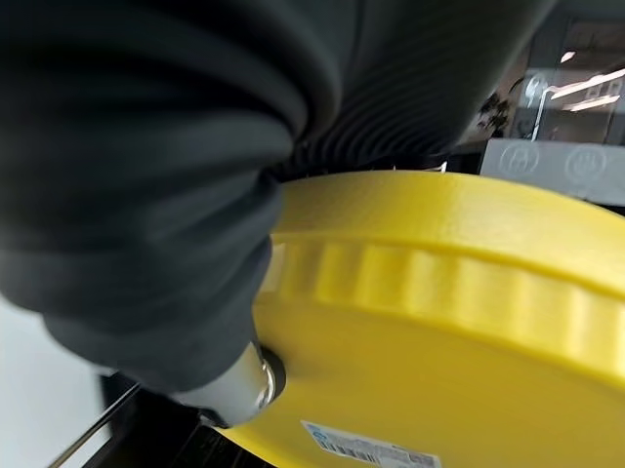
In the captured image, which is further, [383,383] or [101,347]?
[383,383]

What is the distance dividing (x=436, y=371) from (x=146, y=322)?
7.4 centimetres

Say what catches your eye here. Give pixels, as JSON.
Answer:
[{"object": "plate", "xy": [449, 323]}]

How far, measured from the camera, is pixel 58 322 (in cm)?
6.0

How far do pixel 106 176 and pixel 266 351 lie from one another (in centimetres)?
7.8

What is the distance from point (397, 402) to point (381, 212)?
2.70 inches

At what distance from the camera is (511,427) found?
9.3cm

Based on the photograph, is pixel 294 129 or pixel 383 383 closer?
pixel 294 129

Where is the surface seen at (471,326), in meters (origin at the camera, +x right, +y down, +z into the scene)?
(0.037, 0.017, 0.067)

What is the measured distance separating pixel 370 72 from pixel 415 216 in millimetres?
33

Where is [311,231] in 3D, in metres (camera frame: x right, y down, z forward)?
(0.003, -0.005, 0.080)

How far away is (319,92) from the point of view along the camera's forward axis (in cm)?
5.9

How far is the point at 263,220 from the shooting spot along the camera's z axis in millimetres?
66

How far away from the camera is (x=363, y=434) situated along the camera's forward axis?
0.434 feet

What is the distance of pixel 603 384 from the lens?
0.208 feet

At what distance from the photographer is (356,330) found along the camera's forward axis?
0.274 feet

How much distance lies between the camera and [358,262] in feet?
0.248
